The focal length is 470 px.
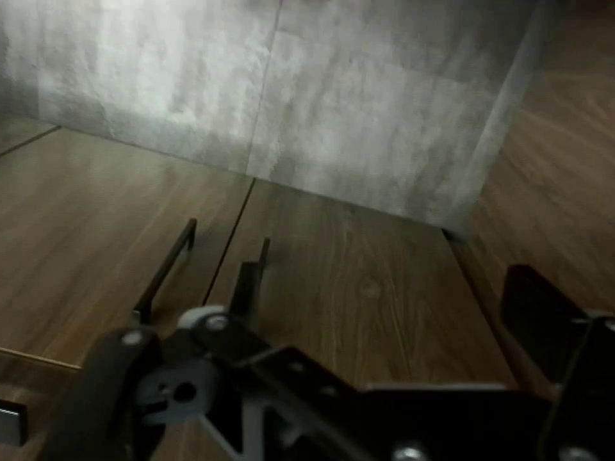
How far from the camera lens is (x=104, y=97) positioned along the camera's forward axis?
973 millimetres

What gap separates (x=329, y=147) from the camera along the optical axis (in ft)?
3.295

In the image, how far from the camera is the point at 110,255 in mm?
578

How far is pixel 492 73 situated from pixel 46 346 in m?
0.884

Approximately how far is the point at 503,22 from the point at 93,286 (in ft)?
2.741

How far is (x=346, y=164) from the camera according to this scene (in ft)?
3.345

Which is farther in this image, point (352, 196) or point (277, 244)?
point (352, 196)

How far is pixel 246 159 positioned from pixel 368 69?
0.313 m

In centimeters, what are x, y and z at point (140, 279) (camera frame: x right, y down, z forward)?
(-19.8, 5.8, 55.2)

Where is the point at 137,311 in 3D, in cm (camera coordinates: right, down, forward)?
(-17.0, 8.1, 46.3)

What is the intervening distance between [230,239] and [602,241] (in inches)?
18.69

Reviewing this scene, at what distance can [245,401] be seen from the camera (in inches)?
3.74

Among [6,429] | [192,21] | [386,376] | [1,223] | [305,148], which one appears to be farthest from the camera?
[305,148]

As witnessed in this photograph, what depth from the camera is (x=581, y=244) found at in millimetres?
588

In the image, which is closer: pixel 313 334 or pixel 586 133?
pixel 313 334

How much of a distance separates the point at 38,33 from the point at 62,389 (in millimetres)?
816

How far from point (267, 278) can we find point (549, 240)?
390 millimetres

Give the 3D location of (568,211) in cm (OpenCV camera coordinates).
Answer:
(34.4, -2.5, 63.3)

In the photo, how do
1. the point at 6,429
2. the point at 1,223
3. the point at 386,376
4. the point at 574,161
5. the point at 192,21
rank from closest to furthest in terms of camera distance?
the point at 6,429
the point at 386,376
the point at 1,223
the point at 574,161
the point at 192,21

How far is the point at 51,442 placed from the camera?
0.077m

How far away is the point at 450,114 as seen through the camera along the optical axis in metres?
0.965

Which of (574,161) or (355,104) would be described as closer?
(574,161)

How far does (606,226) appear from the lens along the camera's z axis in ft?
1.816
